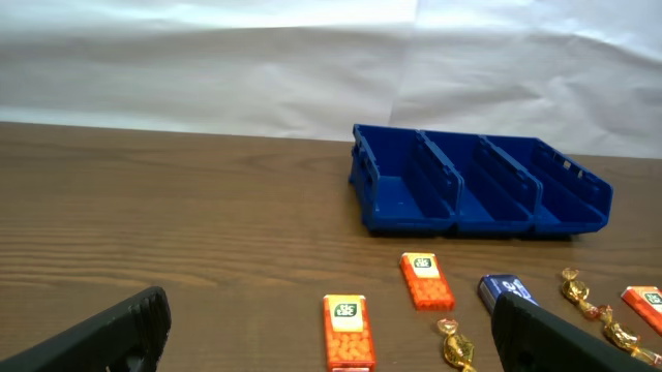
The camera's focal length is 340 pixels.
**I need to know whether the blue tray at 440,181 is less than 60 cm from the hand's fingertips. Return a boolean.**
True

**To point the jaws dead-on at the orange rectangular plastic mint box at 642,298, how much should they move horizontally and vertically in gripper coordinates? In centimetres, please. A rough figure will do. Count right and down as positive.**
(31, 18)

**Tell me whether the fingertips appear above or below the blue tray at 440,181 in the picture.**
Below

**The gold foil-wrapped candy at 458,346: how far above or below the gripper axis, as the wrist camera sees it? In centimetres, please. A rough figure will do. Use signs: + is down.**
16

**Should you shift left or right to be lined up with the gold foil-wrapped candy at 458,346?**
right

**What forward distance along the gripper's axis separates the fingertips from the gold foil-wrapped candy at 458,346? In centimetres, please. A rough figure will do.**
12

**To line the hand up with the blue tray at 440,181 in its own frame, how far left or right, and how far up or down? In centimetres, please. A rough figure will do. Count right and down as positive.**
(12, 10)

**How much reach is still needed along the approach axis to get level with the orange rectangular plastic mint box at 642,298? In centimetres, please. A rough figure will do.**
20

